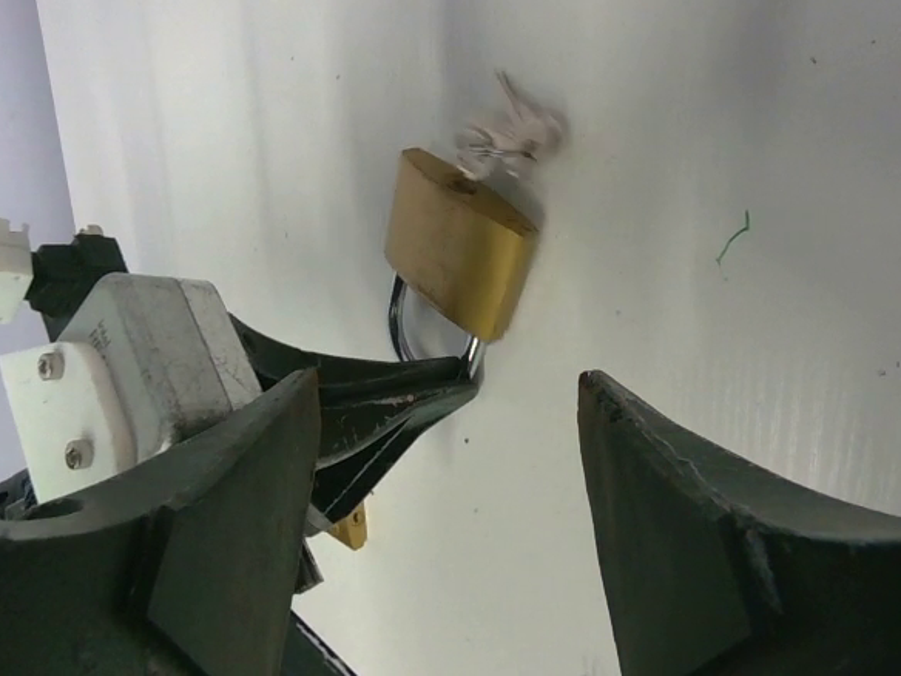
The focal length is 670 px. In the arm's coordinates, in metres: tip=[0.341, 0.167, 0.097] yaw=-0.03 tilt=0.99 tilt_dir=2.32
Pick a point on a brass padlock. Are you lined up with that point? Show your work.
Brass padlock: pixel (458, 244)
Going straight down, the gripper lands at: (660, 312)
Error right in the image ≈ -0.072 m
Error up in the image ≈ 0.015 m
Image right, in the arm's axes = (cos(yaw), sin(yaw)) = (cos(-0.03), sin(-0.03)) = (1.000, -0.030)
Image up, in the arm's axes = (-sin(yaw), cos(yaw)) = (0.030, 1.000)
Move = error right × image right + error up × image up = -0.072 × (1.000, -0.030) + 0.015 × (0.030, 1.000) = (-0.072, 0.017) m
Target = tip + move = (0.341, 0.167) + (-0.072, 0.017) = (0.269, 0.184) m
Distance to move = √((-0.072)² + 0.017²) = 0.074 m
Lined up (within 0.02 m)? 0.074 ≥ 0.02, so no
